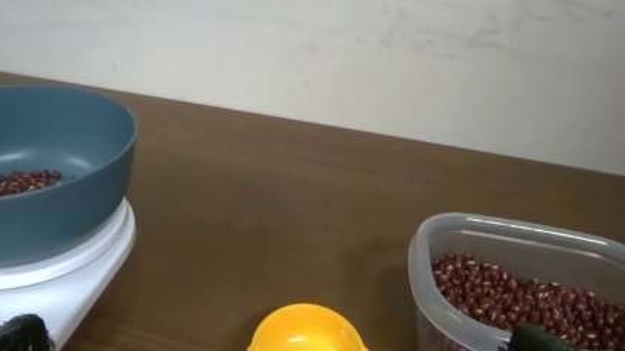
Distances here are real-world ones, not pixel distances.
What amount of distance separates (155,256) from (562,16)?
1.619 ft

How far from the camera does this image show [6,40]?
631 mm

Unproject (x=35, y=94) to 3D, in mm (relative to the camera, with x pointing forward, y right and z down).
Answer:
(361, -220, -64)

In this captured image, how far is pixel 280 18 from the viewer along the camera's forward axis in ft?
1.882

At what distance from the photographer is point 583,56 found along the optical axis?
21.78 inches

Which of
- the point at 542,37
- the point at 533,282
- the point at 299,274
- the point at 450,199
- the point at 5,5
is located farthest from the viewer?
the point at 5,5

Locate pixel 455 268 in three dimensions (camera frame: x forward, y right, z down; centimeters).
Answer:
(32.4, 9.5, 6.2)

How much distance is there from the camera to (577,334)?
0.302 meters

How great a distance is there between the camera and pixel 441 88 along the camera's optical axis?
23.23 inches

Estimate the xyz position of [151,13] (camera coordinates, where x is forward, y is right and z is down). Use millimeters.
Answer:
(590, -206, -206)

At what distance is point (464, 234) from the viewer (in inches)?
13.04

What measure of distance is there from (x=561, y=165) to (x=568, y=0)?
0.201 metres

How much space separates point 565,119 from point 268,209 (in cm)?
38.9

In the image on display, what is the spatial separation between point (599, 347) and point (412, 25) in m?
0.387

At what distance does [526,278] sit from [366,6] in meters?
0.356

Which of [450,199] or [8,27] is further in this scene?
[8,27]

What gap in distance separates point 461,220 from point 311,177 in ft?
0.675

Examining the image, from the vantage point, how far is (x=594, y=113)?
58.2 centimetres

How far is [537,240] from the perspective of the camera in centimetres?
33.2

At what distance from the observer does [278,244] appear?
1.312ft

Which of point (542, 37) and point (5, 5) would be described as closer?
point (542, 37)

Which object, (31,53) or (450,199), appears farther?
(31,53)

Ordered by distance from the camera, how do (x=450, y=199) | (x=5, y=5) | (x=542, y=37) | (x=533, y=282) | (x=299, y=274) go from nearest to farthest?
(x=533, y=282), (x=299, y=274), (x=450, y=199), (x=542, y=37), (x=5, y=5)
